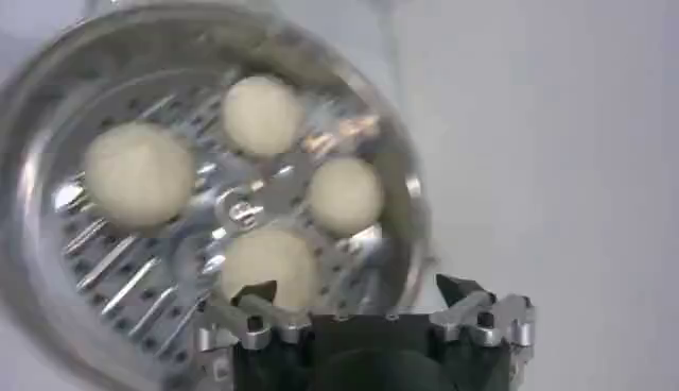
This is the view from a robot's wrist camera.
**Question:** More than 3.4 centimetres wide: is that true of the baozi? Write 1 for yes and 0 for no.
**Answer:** 1

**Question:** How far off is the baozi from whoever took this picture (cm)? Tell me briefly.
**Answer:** Along the camera's viewing axis, the baozi is 32.7 centimetres out.

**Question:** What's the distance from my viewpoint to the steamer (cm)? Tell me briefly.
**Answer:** Relative to the camera, the steamer sits at a depth of 25.5 centimetres.

